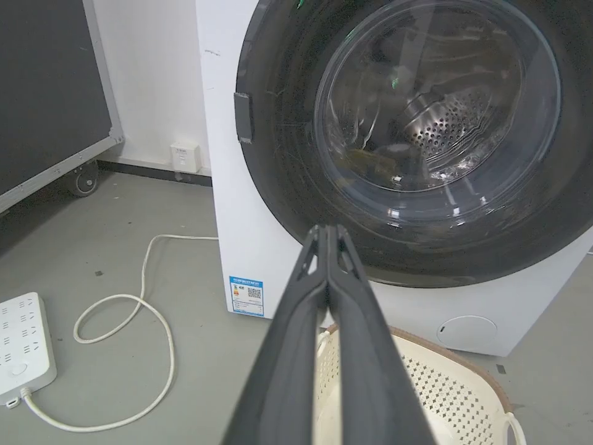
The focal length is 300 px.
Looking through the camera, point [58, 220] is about 101 cm away.
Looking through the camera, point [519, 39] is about 31 cm away.
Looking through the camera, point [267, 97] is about 38 cm away.
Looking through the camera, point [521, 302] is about 50 cm away.
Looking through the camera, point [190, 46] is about 93 cm away.
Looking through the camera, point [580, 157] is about 31 cm away.
